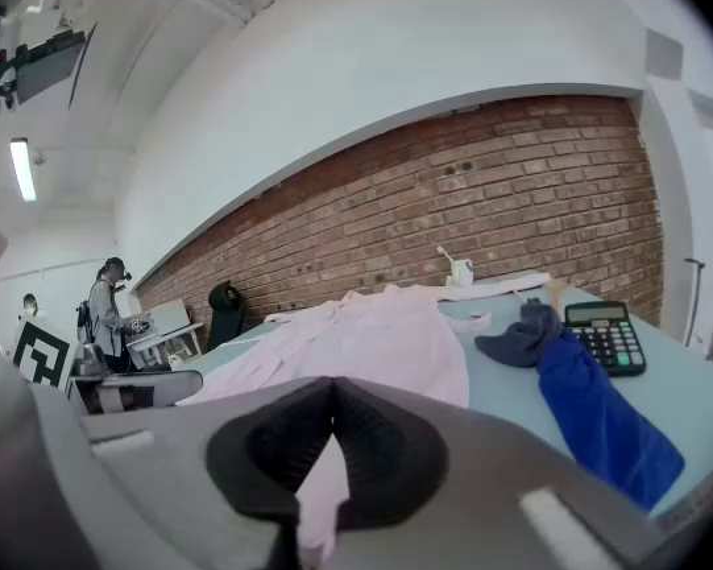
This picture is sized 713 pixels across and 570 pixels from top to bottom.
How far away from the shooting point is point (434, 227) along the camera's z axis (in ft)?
2.495

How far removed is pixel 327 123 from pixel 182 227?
1.254 metres

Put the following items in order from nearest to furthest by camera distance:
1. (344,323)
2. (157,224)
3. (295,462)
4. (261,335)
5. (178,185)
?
(295,462), (344,323), (261,335), (178,185), (157,224)

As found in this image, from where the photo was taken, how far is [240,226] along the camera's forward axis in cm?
107.8

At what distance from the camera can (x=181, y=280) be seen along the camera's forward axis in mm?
1474

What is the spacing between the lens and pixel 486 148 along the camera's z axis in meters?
0.621

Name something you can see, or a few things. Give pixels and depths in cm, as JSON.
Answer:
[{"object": "robe", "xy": [386, 331], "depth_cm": 47.3}]

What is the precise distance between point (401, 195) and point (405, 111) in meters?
0.321

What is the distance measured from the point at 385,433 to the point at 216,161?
1.362 metres

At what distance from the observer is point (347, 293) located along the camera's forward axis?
0.936 metres

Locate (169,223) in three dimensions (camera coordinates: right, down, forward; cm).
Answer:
(-148.7, -49.1, 115.6)

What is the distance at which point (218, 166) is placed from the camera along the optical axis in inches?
34.09

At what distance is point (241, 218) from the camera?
106.3 centimetres

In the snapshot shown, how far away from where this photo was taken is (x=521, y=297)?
1.499ft

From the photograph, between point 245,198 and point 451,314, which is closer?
point 451,314

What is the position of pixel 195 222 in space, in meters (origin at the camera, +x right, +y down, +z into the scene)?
(-1.049, -0.413, 1.031)

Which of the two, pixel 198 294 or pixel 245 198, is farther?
pixel 198 294

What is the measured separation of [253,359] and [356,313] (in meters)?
0.370
